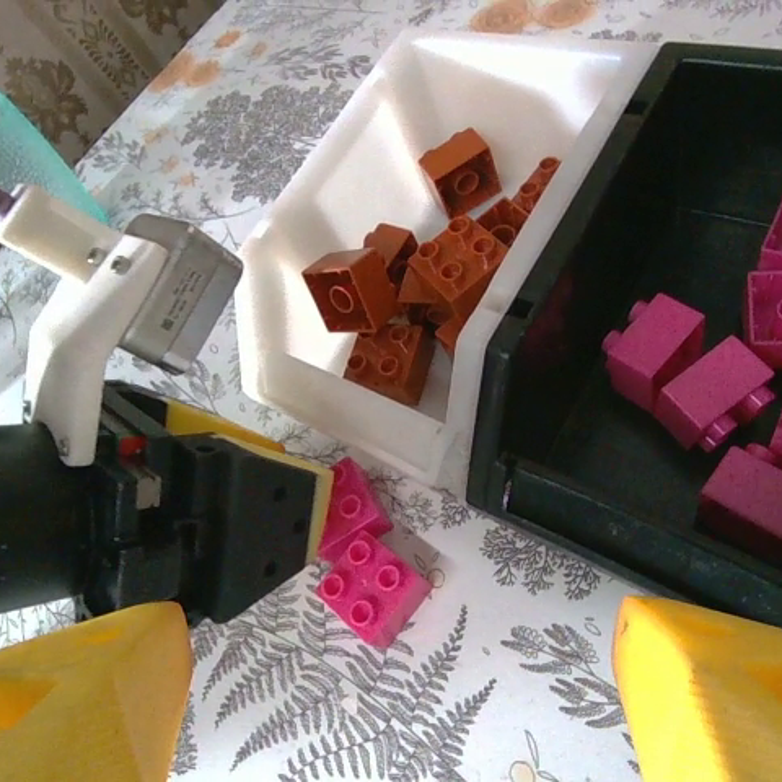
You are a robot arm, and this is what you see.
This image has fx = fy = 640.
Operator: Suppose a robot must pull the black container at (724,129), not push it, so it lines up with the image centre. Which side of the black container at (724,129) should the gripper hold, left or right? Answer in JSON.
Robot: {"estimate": "left"}
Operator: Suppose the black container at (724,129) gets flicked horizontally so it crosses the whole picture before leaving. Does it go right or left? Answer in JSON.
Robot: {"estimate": "left"}
